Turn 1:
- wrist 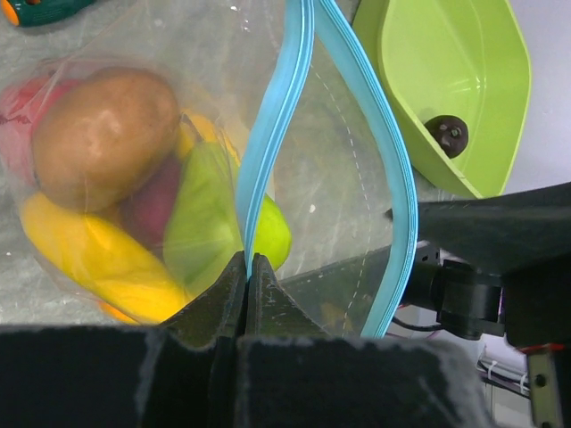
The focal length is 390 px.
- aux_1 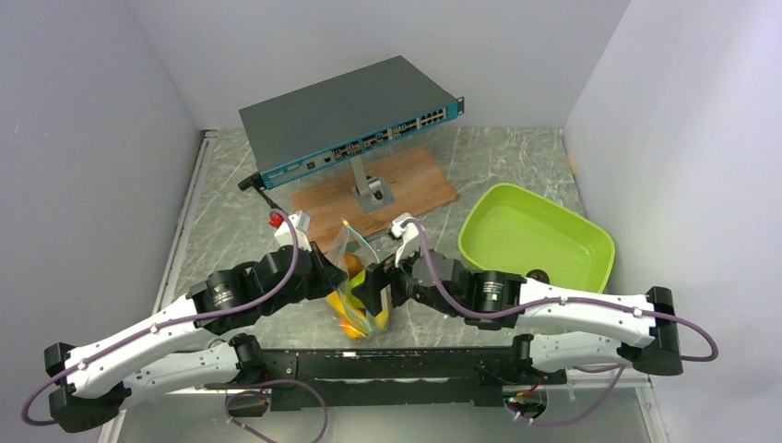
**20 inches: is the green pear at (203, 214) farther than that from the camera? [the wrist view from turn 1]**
Nope.

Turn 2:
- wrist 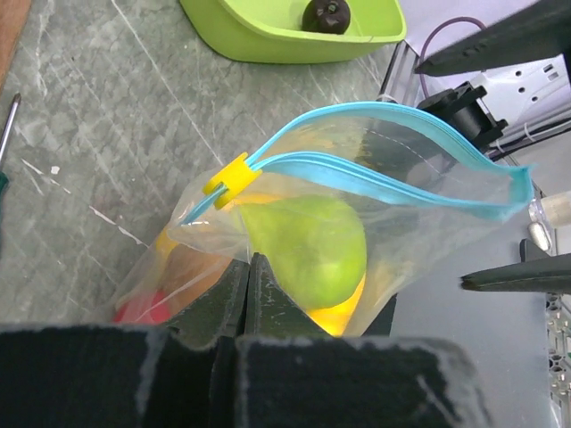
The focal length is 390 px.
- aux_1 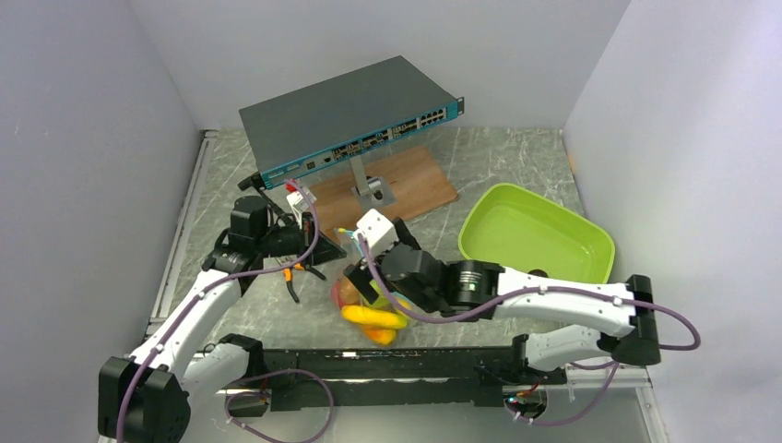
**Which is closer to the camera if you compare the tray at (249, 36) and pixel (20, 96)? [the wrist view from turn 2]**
pixel (20, 96)

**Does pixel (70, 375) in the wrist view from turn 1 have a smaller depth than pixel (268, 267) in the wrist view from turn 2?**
Yep.

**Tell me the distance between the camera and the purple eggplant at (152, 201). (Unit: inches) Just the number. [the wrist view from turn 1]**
8.1

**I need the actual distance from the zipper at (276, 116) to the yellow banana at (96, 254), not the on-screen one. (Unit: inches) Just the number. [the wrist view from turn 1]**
5.4

